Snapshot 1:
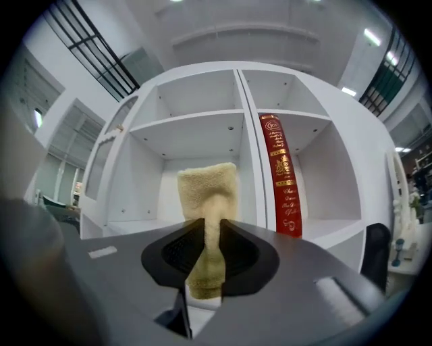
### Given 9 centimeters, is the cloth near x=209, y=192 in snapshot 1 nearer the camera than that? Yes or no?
no

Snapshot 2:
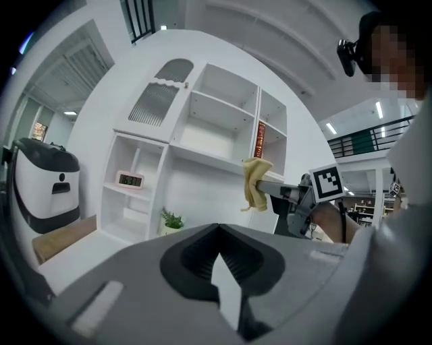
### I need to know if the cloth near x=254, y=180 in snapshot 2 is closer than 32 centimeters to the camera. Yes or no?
yes

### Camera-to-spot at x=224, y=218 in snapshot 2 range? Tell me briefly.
Depth: 72.5 centimeters.

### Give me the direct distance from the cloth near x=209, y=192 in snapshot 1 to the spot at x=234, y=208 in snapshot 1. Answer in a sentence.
They're about 3.6 centimeters apart.

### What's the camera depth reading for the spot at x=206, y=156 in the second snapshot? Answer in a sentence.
I'd say 48.4 centimeters.

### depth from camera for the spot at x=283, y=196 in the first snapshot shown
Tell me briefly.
Depth: 15.1 centimeters.

